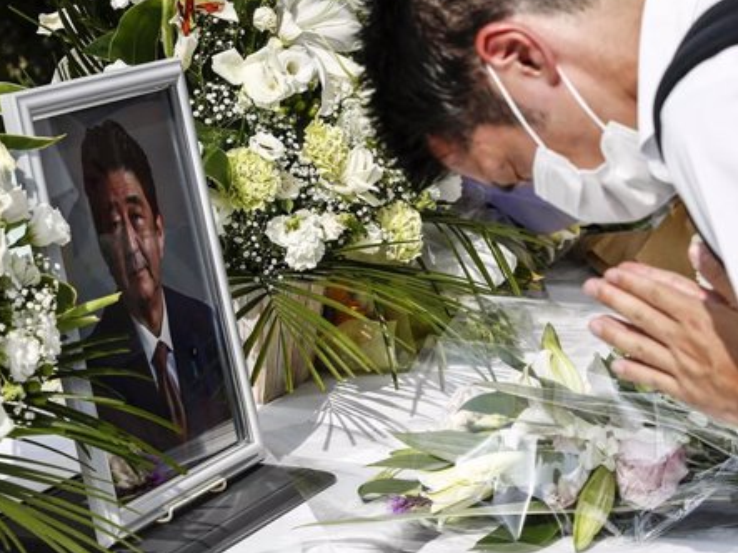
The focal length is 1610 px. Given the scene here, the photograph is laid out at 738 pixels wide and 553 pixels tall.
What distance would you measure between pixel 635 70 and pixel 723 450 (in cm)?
59

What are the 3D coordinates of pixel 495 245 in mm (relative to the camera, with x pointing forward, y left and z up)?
(2295, -180, 44)

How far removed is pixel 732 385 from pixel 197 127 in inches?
39.5

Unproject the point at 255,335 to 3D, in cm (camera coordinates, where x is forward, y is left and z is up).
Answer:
(205, 14, -8)

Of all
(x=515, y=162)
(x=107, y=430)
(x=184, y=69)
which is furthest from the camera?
(x=184, y=69)

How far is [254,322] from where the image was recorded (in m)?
2.09

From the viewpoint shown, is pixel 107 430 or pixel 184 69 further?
pixel 184 69

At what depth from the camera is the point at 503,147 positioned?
1266 mm

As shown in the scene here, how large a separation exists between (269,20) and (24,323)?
0.72m

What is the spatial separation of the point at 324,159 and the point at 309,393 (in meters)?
0.32

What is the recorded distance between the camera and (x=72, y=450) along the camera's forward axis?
1.85m

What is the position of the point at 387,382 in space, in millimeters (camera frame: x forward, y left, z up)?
(2155, -25, -141)

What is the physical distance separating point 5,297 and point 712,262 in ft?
2.12

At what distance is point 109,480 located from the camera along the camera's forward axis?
1.60 m

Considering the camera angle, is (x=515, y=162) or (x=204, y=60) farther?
(x=204, y=60)

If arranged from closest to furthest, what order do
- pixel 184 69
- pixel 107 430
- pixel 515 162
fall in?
pixel 515 162 → pixel 107 430 → pixel 184 69

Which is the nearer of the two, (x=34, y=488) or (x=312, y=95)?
(x=34, y=488)

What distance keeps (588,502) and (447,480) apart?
0.48 feet

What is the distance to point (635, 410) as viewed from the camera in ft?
5.39

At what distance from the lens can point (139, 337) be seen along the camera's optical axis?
5.64 feet

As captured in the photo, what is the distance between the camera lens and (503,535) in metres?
1.63

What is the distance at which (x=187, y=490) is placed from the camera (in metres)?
1.72

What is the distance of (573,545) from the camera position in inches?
63.8
